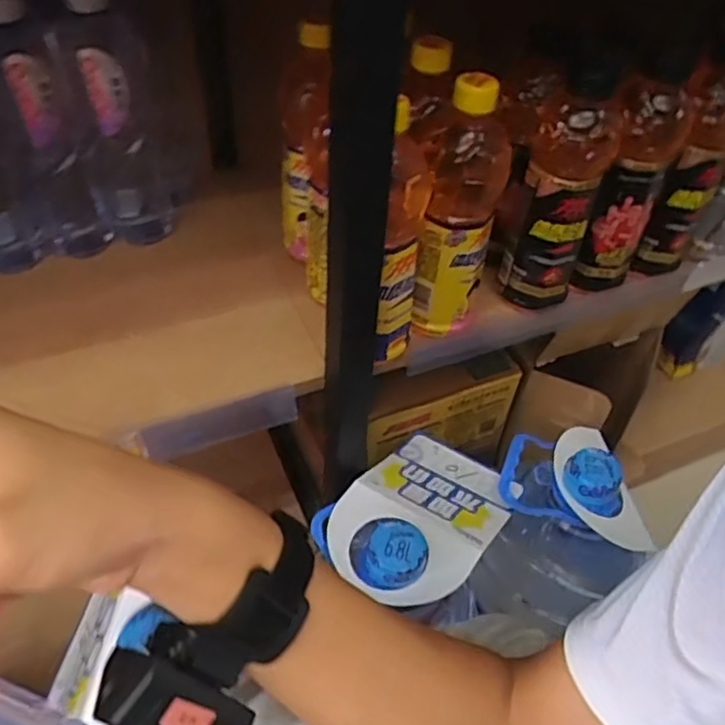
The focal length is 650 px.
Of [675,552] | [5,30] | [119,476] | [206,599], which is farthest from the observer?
[5,30]

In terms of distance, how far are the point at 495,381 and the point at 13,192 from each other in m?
0.508

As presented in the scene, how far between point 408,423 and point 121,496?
1.551 ft

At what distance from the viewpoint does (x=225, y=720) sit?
300 millimetres

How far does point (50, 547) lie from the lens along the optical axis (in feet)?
0.716

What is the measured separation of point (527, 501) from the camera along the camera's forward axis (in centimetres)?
62.8

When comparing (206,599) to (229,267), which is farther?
(229,267)

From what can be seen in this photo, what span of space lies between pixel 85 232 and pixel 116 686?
19.08 inches

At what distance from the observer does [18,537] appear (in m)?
0.213

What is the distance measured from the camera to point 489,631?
493 mm

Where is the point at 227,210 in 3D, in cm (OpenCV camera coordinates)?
(-14.8, -16.6, 71.3)

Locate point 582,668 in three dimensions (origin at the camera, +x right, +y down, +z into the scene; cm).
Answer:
(10.9, 15.1, 32.3)

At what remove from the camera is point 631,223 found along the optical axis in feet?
1.925

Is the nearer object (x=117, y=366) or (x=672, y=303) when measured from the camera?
(x=117, y=366)

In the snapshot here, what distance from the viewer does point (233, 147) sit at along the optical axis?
2.451 feet

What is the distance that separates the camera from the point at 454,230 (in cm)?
50.9

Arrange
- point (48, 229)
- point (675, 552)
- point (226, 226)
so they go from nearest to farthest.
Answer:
point (675, 552), point (48, 229), point (226, 226)

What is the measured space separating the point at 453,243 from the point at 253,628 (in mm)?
337

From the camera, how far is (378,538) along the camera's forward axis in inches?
21.27

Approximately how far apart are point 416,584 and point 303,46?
0.441 metres

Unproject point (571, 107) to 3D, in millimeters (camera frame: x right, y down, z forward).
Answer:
(158, -193, 495)

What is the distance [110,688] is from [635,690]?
238 millimetres

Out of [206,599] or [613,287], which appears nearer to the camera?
[206,599]
